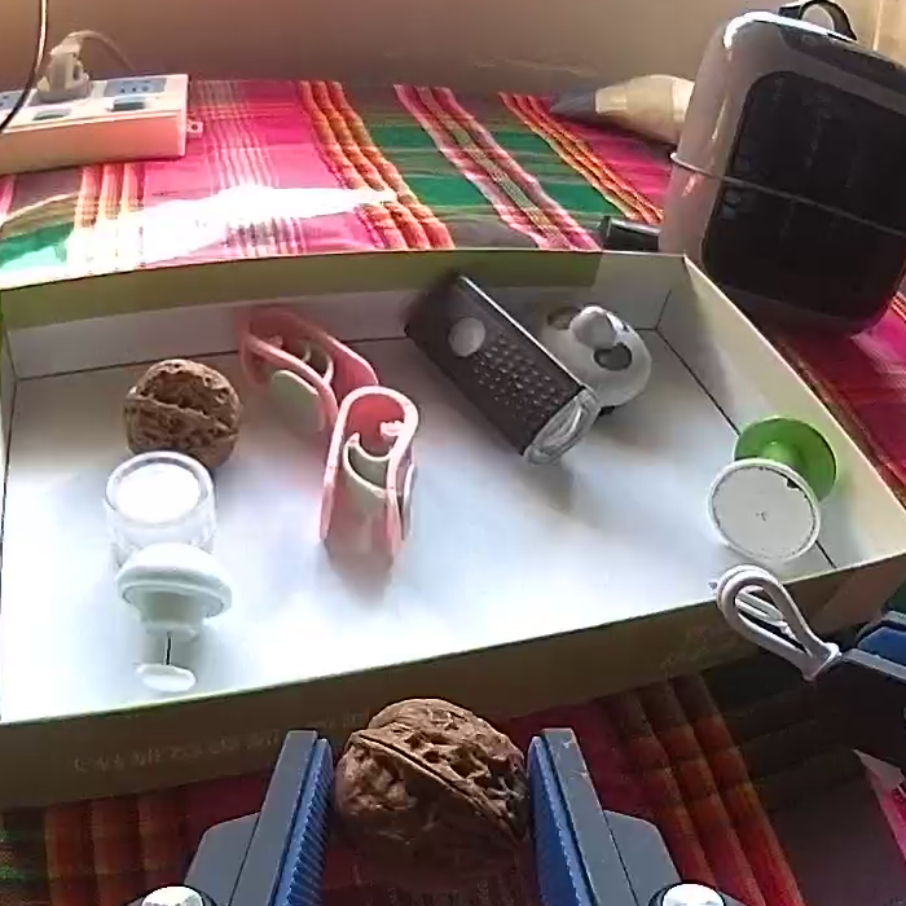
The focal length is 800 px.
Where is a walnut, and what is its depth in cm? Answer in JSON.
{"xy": [429, 790], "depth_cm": 10.5}
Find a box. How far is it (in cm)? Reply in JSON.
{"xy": [537, 585], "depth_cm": 20.5}
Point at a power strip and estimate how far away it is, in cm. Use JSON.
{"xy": [135, 118], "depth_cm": 33.3}
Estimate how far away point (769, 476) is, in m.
0.203
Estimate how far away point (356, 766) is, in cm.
11.0
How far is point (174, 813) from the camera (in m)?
0.152
